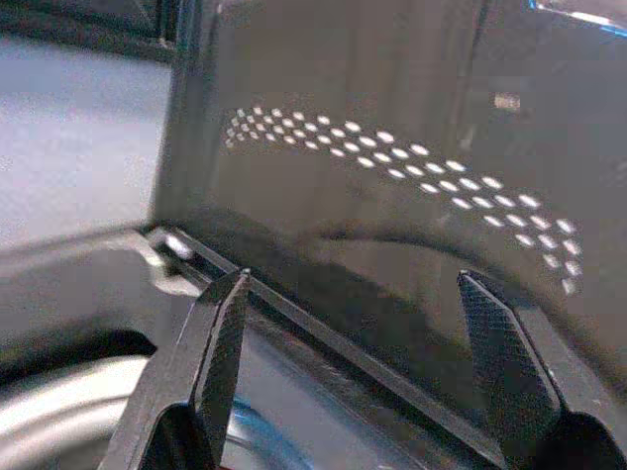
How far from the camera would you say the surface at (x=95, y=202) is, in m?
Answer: It's 0.521 metres away.
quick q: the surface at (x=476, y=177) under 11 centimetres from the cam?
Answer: no
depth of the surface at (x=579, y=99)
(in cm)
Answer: About 17.9 centimetres.
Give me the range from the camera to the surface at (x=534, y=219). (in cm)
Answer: The camera is 20.0 centimetres from the surface at (x=534, y=219).
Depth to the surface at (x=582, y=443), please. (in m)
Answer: I'd say 0.066 metres.
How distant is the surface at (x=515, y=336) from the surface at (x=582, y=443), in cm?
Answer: roughly 2.0 centimetres
